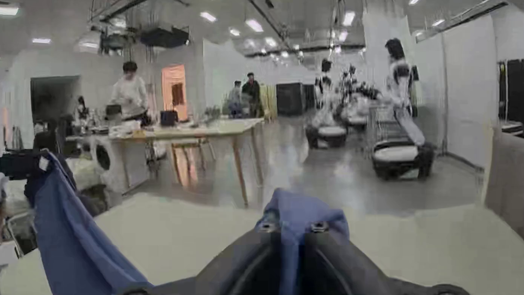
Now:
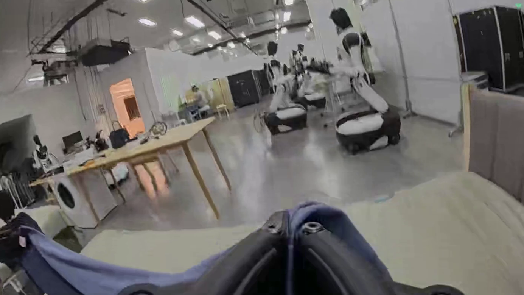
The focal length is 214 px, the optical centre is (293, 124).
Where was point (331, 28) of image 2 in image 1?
[384, 56]
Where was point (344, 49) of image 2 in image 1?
[393, 79]
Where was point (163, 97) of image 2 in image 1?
[211, 91]
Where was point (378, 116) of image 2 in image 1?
[414, 148]
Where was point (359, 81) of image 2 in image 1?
[403, 112]
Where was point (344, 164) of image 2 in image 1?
[374, 188]
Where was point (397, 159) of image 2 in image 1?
[424, 192]
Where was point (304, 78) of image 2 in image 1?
[351, 100]
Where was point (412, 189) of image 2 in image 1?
[431, 212]
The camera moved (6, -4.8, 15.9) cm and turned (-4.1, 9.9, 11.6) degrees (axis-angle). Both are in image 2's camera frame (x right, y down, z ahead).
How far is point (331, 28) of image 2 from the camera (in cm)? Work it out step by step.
Match in image 1: (384, 56)
Lens distortion: too large to triangulate
Estimated depth ≈ 516.7 cm
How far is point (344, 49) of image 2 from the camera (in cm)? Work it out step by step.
Match in image 1: (393, 79)
Lens distortion: too large to triangulate
Estimated depth ≈ 204.8 cm
